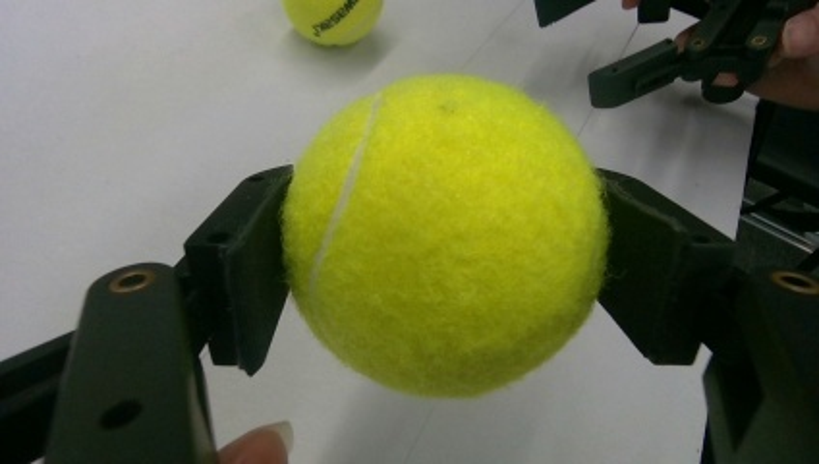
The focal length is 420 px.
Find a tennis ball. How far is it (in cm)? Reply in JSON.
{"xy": [445, 229], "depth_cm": 7.6}
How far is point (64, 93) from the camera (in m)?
0.236
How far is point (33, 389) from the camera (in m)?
0.064
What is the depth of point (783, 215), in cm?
104.5
